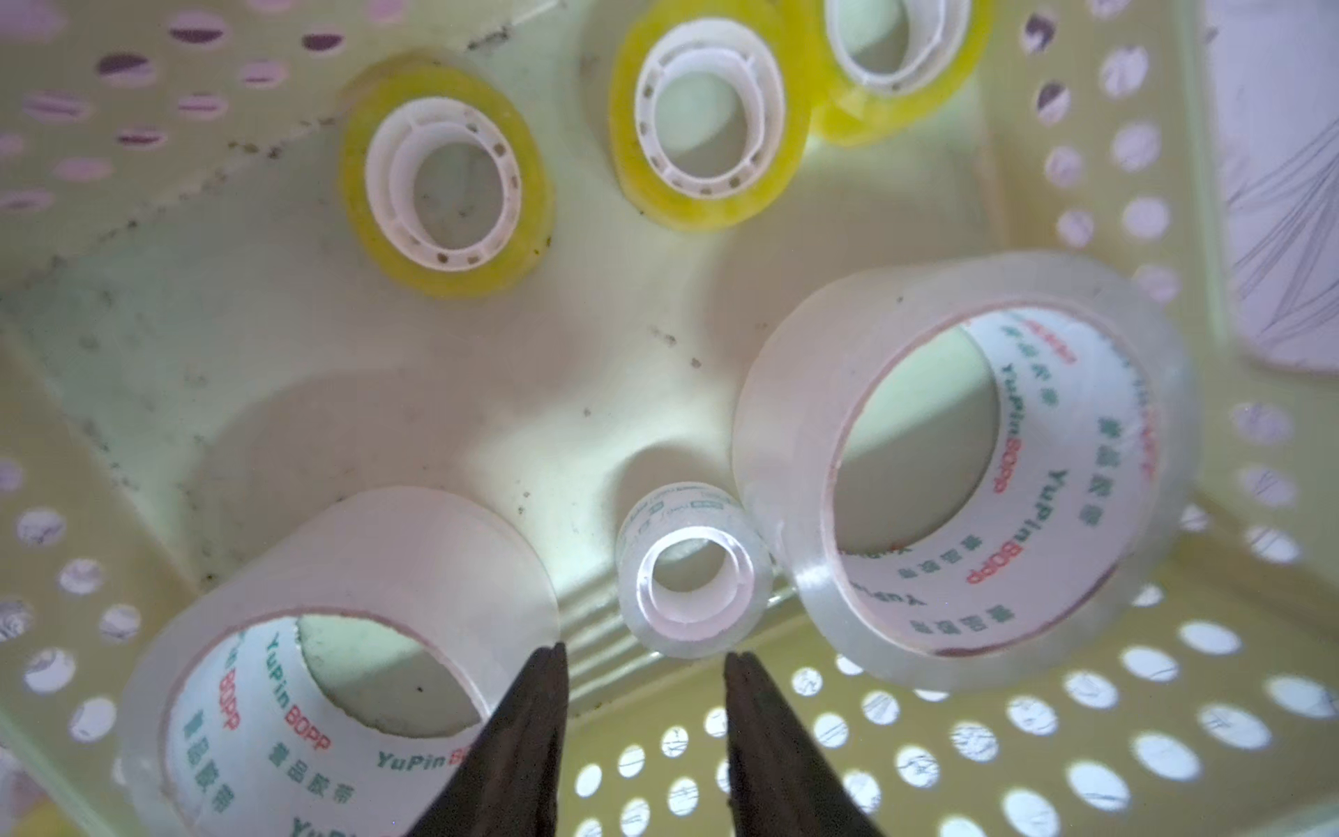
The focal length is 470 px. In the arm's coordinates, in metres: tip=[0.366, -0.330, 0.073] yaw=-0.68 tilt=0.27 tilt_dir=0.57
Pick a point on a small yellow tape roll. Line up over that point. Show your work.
Small yellow tape roll: pixel (420, 109)
Where the gripper would land: (634, 572)
Error right in the picture ≈ -0.048 m
Error up in the picture ≈ 0.110 m
Picture right, in the arm's axes = (cos(yaw), sin(yaw)) = (cos(-0.68), sin(-0.68)) = (0.778, -0.629)
Picture up, in the arm's axes = (-sin(yaw), cos(yaw)) = (0.629, 0.778)
Move = error right × picture right + error up × picture up = -0.048 × (0.778, -0.629) + 0.110 × (0.629, 0.778) = (0.032, 0.116) m
Target = tip + move = (0.366, -0.330) + (0.032, 0.116) = (0.398, -0.214) m
Distance to move = √(0.032² + 0.116²) = 0.120 m
Lined up before the move (within 0.02 m)? 0.120 ≥ 0.02, so no
